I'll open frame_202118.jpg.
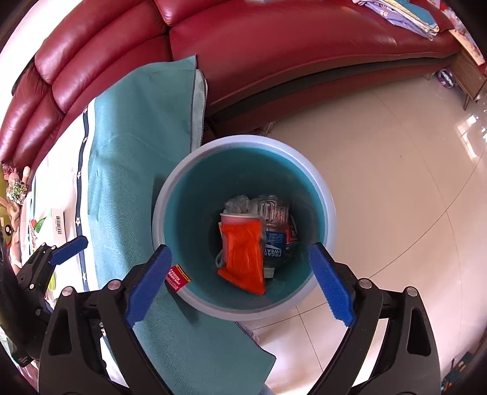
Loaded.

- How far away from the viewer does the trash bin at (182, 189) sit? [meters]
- 0.271m
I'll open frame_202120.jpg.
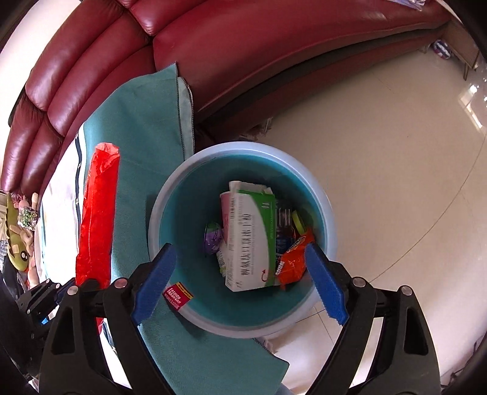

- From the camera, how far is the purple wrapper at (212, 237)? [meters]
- 0.332m
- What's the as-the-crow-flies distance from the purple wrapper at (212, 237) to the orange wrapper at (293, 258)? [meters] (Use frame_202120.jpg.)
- 0.150m
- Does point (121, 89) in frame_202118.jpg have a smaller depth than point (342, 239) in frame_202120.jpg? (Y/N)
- Y
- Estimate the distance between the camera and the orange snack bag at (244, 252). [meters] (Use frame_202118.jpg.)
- 0.271m
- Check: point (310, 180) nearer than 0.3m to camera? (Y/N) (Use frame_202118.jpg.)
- Y
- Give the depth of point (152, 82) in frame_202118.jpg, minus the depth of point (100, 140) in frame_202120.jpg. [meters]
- 0.086m
